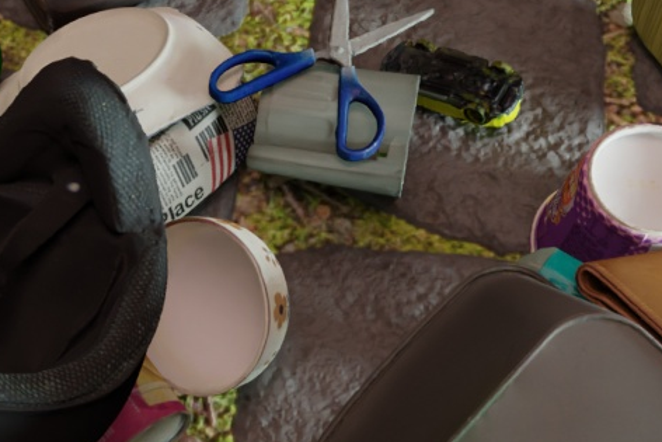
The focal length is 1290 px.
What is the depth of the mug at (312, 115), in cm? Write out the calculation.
Endpoints: (257, 109), (412, 136)
Physical size ≈ 10.6 cm
Size in pixels = √((412 − 257)² + (136 − 109)²) = 157 px
Distance from the camera = focal length × physical size ÷ size in pixels = 1290 × 10.6 ÷ 157 = 87.1 cm
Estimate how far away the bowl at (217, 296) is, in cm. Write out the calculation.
Endpoints: (213, 218), (213, 396)
Physical size ≈ 11.4 cm
Size in pixels = 396 − 218 = 178 px
Distance from the camera = focal length × physical size ÷ size in pixels = 1290 × 11.4 ÷ 178 = 82.6 cm
